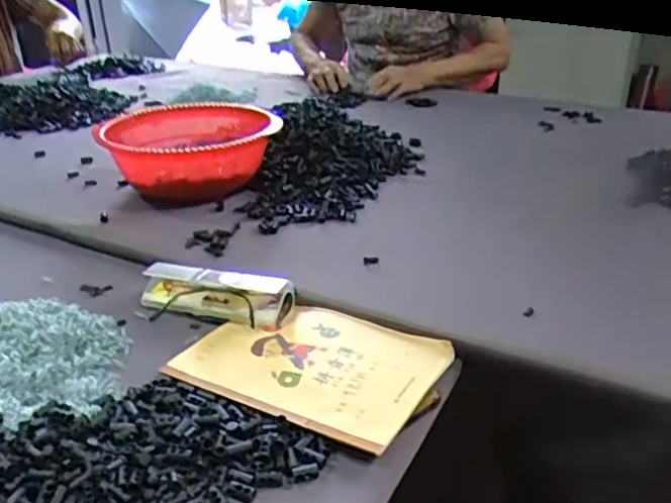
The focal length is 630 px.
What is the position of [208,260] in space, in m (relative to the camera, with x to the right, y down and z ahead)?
(-0.143, 0.010, 0.710)

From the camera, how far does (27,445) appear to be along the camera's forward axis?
446mm

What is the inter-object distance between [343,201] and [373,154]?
0.135 meters

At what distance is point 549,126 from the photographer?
1.198 m

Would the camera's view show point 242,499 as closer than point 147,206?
Yes

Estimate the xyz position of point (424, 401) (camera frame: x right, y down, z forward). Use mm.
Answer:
(70, 117, 492)

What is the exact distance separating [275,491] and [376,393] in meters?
0.111

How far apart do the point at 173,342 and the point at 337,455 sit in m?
0.225

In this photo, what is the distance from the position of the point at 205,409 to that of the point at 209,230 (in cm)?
30.2

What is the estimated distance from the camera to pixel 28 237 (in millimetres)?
802

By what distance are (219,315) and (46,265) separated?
273 mm

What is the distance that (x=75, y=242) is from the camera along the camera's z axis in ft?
2.561

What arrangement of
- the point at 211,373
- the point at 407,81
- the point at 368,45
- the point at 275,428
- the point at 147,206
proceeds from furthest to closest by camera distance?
the point at 368,45, the point at 407,81, the point at 147,206, the point at 211,373, the point at 275,428

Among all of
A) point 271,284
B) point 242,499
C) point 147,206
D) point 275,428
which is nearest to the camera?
point 242,499

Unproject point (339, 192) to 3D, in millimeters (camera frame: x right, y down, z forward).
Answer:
(5, -78, 828)

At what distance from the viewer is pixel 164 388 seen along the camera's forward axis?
20.33 inches

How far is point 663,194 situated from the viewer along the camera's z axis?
0.831 metres

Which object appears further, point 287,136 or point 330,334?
point 287,136

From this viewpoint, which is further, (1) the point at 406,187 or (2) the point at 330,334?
(1) the point at 406,187

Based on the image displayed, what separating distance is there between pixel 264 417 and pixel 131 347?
0.174 meters

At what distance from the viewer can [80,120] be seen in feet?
4.068

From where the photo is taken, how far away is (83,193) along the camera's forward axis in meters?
0.889

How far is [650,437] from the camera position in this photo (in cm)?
49.7
